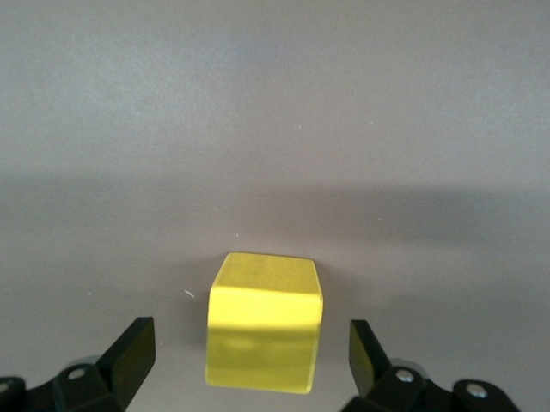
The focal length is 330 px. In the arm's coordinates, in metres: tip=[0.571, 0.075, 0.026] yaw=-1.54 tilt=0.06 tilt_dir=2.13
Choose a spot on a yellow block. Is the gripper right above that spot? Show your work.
Yellow block: at (266, 298)
Going straight down, the gripper lands at: (255, 328)
Error right in the image ~ 0.008 m
Error up in the image ~ 0.024 m
Image right, in the arm's axes = (cos(yaw), sin(yaw)) = (cos(-1.54), sin(-1.54)) = (0.031, -1.000)
Image up, in the arm's axes = (-sin(yaw), cos(yaw)) = (1.000, 0.031)
Move = error right * image right + error up * image up = 0.008 * (0.031, -1.000) + 0.024 * (1.000, 0.031) = (0.024, -0.007) m
Goal = tip + move = (0.571, 0.075) + (0.024, -0.007) = (0.595, 0.068) m
Length of the move = sqrt(0.024**2 + (-0.007)**2) = 0.025 m
Lined up (within 0.02 m)? 0.025 >= 0.02, so no
